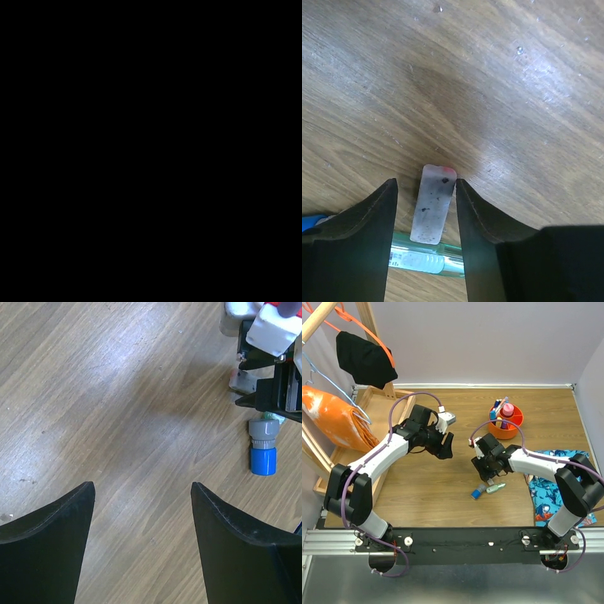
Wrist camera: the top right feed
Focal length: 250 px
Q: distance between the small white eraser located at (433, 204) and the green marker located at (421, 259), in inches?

Somewhere around 1.8 inches.

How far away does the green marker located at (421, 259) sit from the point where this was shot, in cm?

I'd say 16.9 centimeters.

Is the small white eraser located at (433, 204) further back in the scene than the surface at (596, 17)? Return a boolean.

True

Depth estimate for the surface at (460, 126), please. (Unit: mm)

That's 143 millimeters.

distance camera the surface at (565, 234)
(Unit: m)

The camera is 0.034 meters from the surface at (565, 234).

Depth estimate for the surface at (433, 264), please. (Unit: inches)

Estimated at 6.7 inches.

